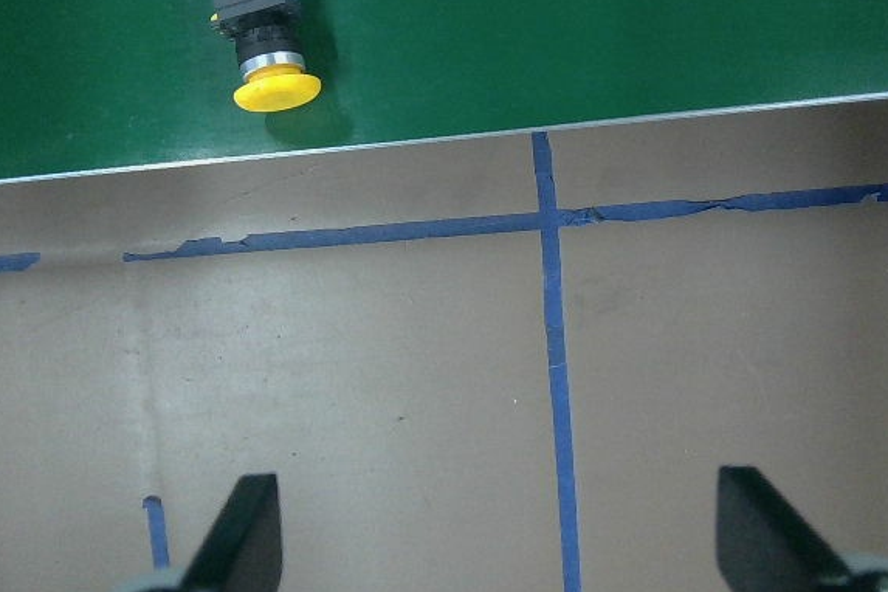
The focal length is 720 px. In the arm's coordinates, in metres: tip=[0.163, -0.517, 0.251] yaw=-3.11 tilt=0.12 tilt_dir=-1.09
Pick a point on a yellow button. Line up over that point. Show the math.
Yellow button: pixel (259, 10)
Going straight down, the gripper lands at: (488, 329)
Gap right in the image ≈ -0.096 m
Gap up in the image ≈ 0.155 m
Image right, in the arm's axes = (cos(yaw), sin(yaw)) = (cos(-3.11), sin(-3.11)) = (-1.000, -0.032)
Image up, in the arm's axes = (-sin(yaw), cos(yaw)) = (0.032, -1.000)
Move = gap right × image right + gap up × image up = -0.096 × (-1.000, -0.032) + 0.155 × (0.032, -1.000) = (0.101, -0.152) m
New position = tip + move = (0.163, -0.517) + (0.101, -0.152) = (0.264, -0.669) m
Distance to move = √(0.101² + (-0.152)²) = 0.182 m
Lined up before the move (within 0.02 m)? 0.182 ≥ 0.02, so no
